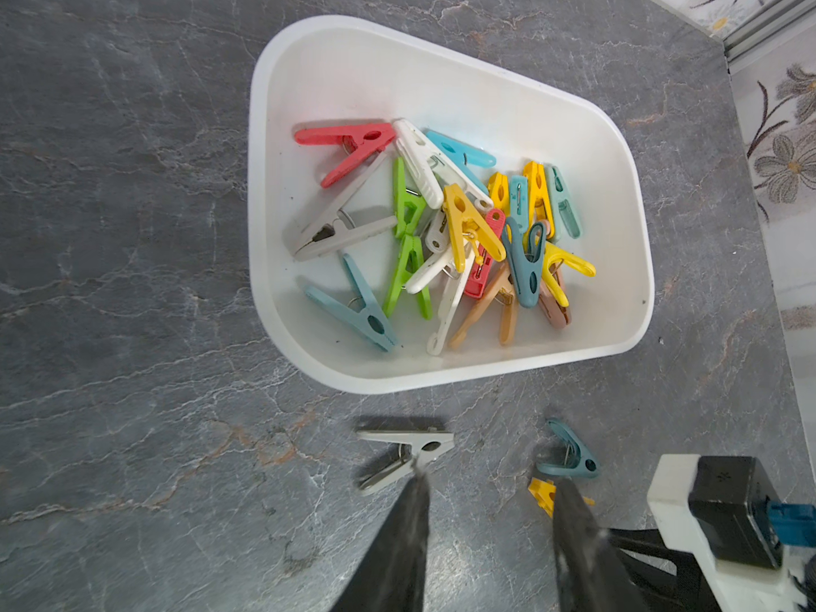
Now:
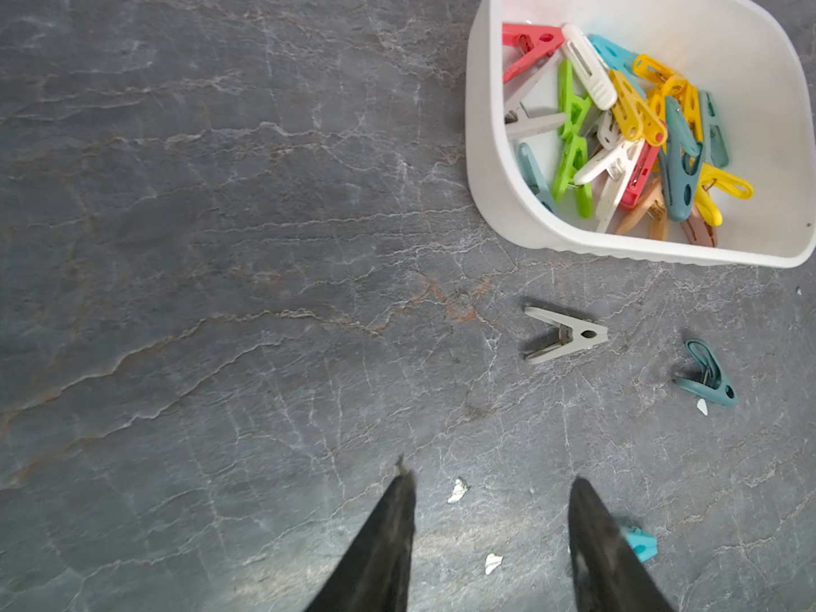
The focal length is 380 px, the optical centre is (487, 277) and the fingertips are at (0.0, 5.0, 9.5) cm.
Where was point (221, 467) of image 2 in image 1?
out of view
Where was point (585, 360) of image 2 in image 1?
[435, 468]
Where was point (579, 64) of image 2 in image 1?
[409, 162]
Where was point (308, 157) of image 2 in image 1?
[52, 315]
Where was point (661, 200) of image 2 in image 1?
[508, 287]
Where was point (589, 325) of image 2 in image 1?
[431, 436]
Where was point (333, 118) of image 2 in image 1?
[90, 260]
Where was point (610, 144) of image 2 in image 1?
[440, 249]
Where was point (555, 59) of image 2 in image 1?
[387, 154]
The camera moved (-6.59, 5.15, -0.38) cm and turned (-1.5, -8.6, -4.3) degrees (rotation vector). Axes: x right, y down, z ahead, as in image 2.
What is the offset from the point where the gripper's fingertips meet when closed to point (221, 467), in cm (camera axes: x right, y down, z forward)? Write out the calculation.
Match in image 1: out of view, so can't triangulate
Estimated depth: about 15.4 cm
Right of the camera: about -10.8 cm
Down from the camera: about 7.3 cm
From the fingertips = (right, down, depth) - fingertips = (-10.8, 7.3, 15.4) - (0.0, 5.0, 9.5) = (-10.8, 2.3, 5.9) cm
Is that point where the fingertips would close? no
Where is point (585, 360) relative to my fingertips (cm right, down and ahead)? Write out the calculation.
Match in image 1: (435, 468)
Lens distortion: small
Corrected for the turn = (435, 468) rotated by (1.5, 8.6, 4.3) degrees = (479, 451)
Parallax in x = 479 - 585 = -106 px
Pixels from centre = 479 - 487 = -8 px
Depth = (focal length * move right - pixels from centre * move ahead) / parallax = (380 * (-6.59) - (-8) * (-0.38)) / (-106) = (-2504.2 - 3.04) / (-106) = -2507.24 / (-106) = 23.7 cm
Right of the camera: about 6.1 cm
Down from the camera: about 4.8 cm
From the fingertips = (right, down, depth) - fingertips = (6.1, 4.8, 23.7) - (0.0, 5.0, 9.5) = (6.1, -0.2, 14.2) cm
Is that point where the fingertips would close? no
